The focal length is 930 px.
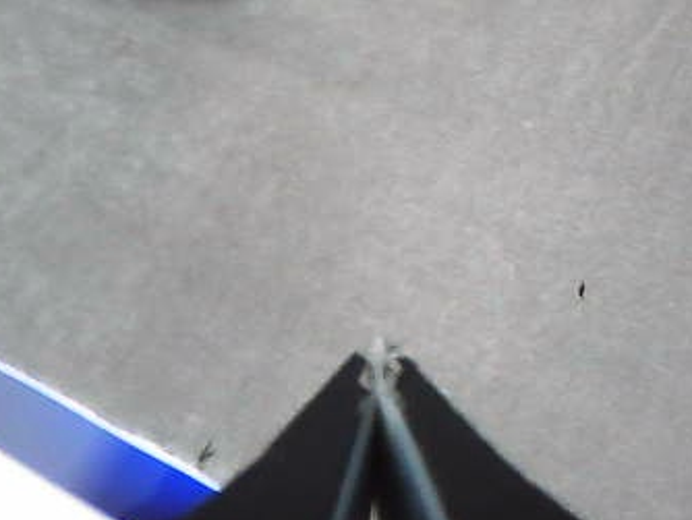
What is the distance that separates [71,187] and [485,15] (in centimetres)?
20.7

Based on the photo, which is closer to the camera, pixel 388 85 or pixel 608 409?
pixel 608 409

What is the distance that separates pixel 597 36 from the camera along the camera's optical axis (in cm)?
41.1

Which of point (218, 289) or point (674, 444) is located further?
point (218, 289)

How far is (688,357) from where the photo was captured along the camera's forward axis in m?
0.350

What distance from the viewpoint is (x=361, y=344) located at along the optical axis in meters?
0.377

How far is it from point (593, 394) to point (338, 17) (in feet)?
0.699

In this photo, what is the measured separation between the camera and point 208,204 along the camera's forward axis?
41.5 cm

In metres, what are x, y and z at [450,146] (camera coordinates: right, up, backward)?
(0.046, 0.050, -0.404)

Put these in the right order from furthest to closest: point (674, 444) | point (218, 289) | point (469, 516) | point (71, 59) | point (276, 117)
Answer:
point (71, 59) → point (276, 117) → point (218, 289) → point (674, 444) → point (469, 516)

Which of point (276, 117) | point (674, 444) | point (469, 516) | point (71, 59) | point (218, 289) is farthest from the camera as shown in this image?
point (71, 59)

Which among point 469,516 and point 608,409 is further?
point 608,409

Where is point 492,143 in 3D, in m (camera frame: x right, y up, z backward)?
(0.063, 0.050, -0.400)

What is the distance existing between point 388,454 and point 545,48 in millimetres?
334

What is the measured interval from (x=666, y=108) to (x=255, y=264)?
0.614 feet

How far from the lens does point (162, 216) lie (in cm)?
41.7

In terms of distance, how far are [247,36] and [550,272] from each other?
18.7cm

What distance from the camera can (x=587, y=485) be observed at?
34.0 cm

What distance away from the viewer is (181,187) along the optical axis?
421 millimetres

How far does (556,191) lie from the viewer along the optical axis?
386mm

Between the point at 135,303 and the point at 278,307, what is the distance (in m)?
0.063

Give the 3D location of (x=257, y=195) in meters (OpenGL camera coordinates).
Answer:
(-0.039, 0.028, -0.412)

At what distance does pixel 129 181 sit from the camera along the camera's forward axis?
0.428 meters
